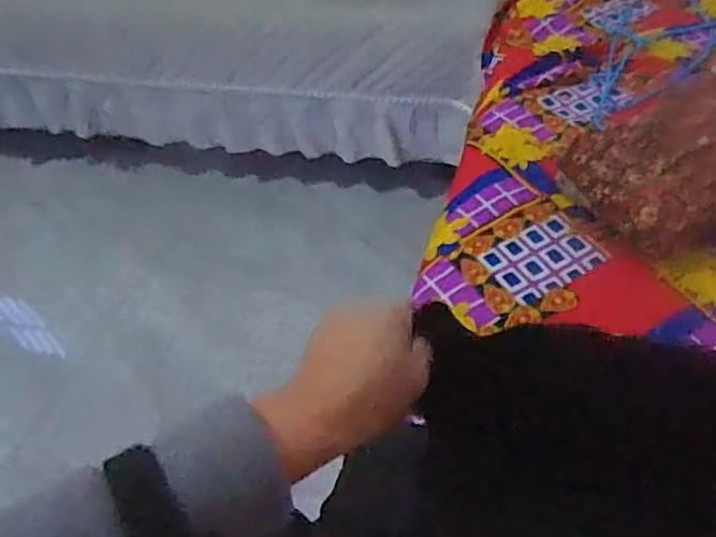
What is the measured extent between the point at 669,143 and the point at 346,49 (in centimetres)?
73.8

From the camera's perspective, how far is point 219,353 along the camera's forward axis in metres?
1.215

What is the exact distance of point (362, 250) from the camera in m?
1.357

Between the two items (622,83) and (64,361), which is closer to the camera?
(622,83)

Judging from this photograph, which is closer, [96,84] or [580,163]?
[580,163]

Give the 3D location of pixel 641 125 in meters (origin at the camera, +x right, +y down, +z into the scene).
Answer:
(0.320, -0.162, 0.721)

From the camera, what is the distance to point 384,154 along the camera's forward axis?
1369 millimetres

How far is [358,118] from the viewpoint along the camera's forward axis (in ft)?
4.395

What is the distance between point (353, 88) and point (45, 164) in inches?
34.40

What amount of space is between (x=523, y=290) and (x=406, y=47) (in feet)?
2.373

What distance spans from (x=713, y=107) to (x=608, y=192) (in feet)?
0.620

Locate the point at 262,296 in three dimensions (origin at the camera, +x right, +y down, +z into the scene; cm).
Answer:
(-17.4, 5.1, 130.1)

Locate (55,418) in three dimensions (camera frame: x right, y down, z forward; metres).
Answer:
(-0.500, 0.249, 1.224)

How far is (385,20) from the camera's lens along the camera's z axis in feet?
4.061

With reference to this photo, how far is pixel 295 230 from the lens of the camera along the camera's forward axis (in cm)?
141.8

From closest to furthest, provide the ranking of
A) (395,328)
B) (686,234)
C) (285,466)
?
(285,466)
(395,328)
(686,234)

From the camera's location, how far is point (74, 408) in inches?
48.29

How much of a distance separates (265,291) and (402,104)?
1.452 ft

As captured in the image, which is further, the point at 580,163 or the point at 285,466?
the point at 580,163

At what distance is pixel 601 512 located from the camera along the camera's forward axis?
1.775 feet

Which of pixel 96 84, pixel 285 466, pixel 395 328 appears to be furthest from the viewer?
pixel 96 84

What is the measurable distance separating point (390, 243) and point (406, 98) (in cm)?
28.8

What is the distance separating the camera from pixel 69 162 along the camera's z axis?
5.665ft
